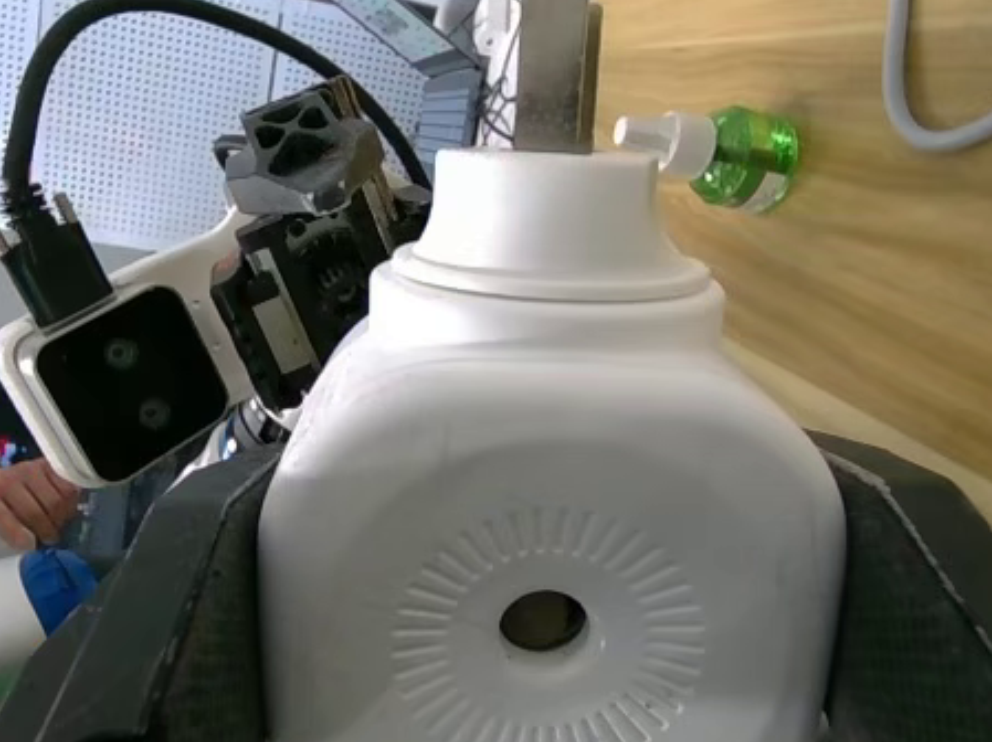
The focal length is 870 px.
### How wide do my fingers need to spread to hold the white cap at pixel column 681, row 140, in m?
0.025

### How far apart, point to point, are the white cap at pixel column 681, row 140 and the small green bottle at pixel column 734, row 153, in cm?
2.5

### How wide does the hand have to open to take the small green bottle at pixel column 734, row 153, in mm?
35

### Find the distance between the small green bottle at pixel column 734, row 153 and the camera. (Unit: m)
0.373

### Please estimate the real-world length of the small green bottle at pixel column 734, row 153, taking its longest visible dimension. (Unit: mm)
79

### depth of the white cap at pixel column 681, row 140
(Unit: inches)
14.4

